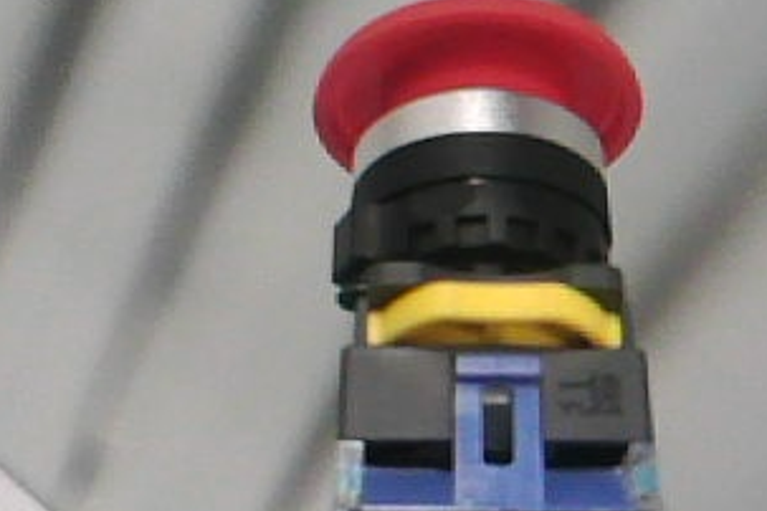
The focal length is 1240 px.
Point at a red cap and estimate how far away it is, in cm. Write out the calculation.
Location: (517, 44)
Opposite edges: (319, 82), (635, 76)
Apparent size = √((635 - 319)² + (82 - 76)²) = 316 px
Real size ≈ 3.3 cm
Depth = focal length · real size / apparent size = 1240 · 3.3 / 316 = 12.9 cm
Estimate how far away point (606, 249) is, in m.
0.12
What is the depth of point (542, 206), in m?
0.12
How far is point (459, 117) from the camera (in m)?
0.12
